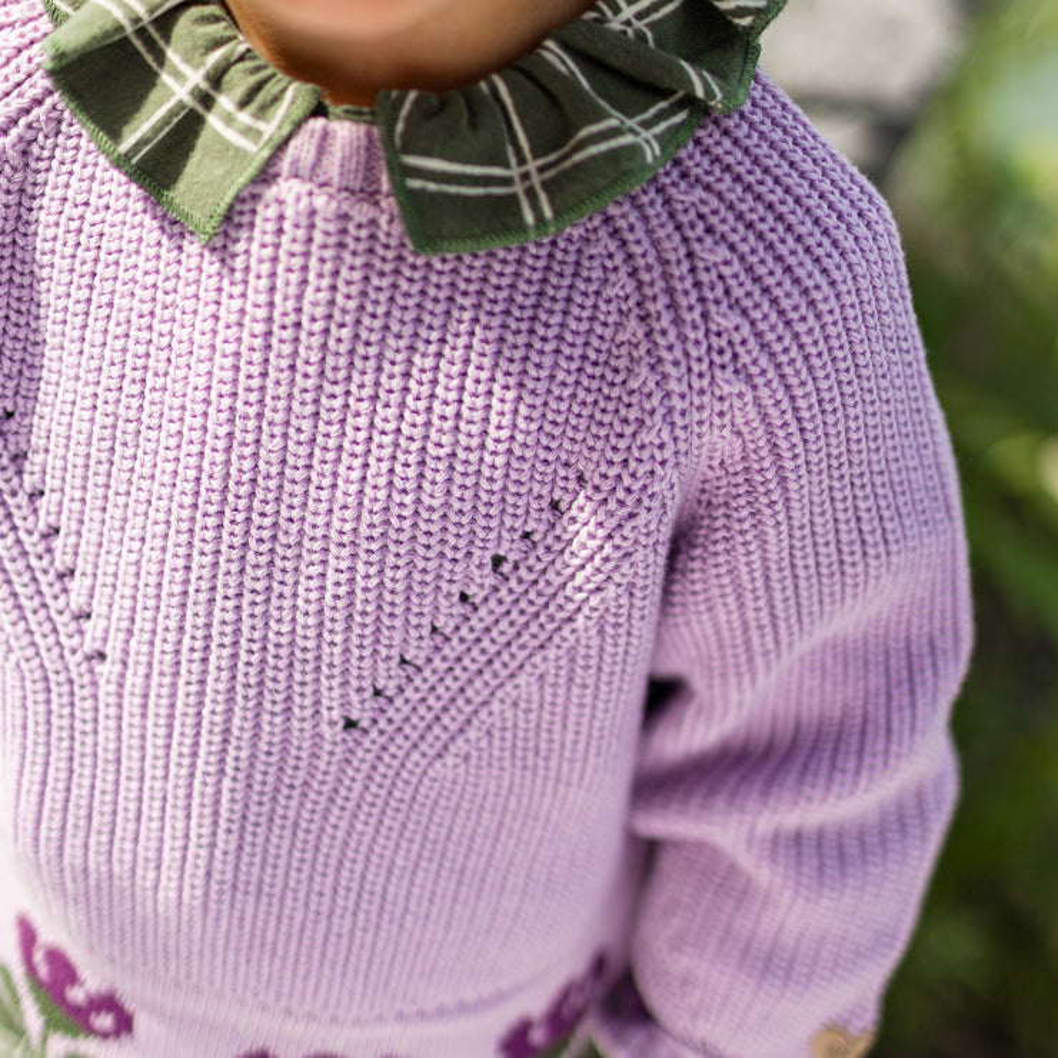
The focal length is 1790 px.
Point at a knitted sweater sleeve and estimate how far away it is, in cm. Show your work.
Location: (801, 655)
Endpoints: (758, 1055), (844, 169)
Size in the image = √((844 − 758)² + (1055 − 169)²) = 890 px
Actual size ≈ 28.0 cm
Depth = focal length × actual size / size in the image = 1790 × 28.0 / 890 = 56.3 cm
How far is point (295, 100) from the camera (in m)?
0.460
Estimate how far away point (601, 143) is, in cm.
45.3
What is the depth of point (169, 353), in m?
0.479
